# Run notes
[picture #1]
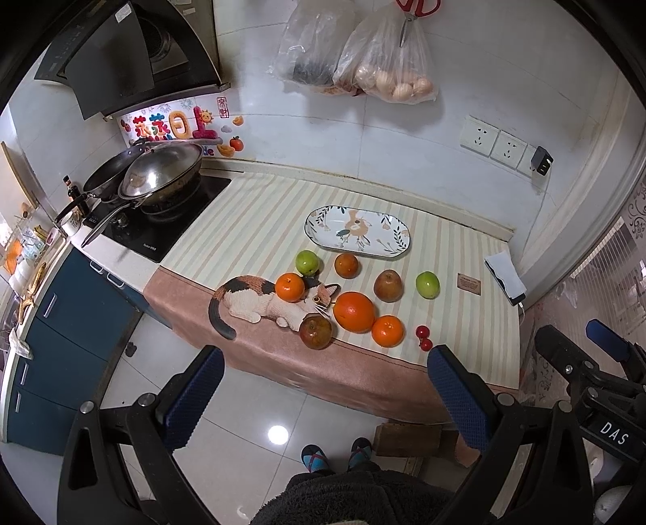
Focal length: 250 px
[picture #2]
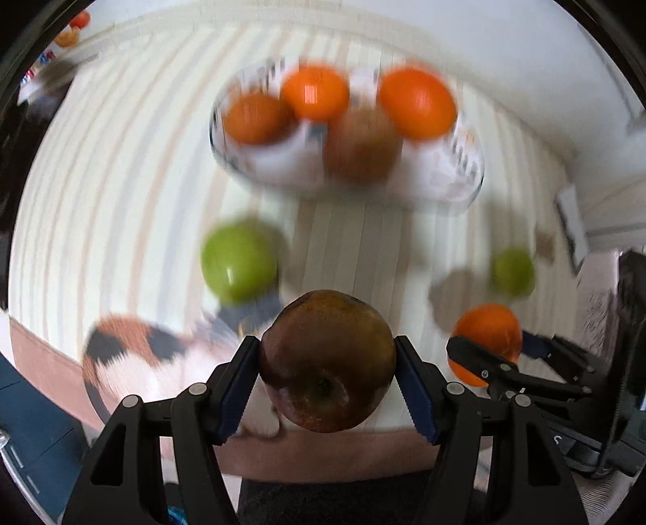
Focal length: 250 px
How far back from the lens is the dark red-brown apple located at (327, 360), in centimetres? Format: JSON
{"estimate_cm": 9}
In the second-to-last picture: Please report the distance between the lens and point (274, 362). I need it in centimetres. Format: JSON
{"estimate_cm": 48}
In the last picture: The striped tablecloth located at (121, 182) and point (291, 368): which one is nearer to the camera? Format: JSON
{"estimate": "point (291, 368)"}
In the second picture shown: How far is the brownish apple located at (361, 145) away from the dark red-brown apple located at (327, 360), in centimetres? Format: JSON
{"estimate_cm": 15}
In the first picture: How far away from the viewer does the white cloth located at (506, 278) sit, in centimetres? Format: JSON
{"estimate_cm": 56}
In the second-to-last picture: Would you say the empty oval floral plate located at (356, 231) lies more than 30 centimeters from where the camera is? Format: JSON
{"estimate": true}
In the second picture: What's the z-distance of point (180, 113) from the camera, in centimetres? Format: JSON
{"estimate_cm": 20}
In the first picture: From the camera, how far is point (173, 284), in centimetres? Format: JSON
{"estimate_cm": 55}
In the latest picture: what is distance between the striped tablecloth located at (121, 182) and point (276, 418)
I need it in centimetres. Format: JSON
{"estimate_cm": 29}
